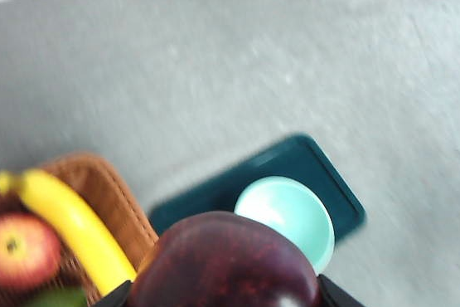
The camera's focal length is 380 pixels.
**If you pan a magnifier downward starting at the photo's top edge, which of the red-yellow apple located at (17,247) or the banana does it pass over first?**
The banana.

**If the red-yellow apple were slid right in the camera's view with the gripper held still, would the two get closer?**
Yes.

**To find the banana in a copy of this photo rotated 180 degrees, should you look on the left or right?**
Right.

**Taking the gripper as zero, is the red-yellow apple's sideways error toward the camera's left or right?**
Left.

